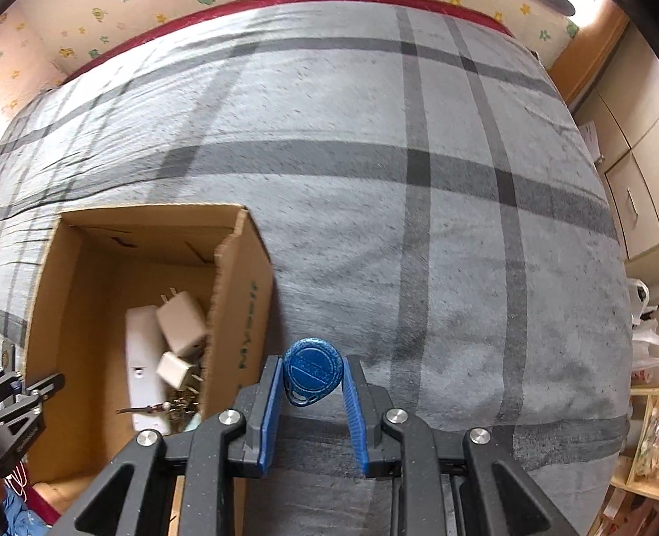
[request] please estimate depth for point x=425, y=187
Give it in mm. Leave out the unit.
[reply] 282
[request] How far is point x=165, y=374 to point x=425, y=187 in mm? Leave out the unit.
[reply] 321
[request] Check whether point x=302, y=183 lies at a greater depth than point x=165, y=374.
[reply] yes
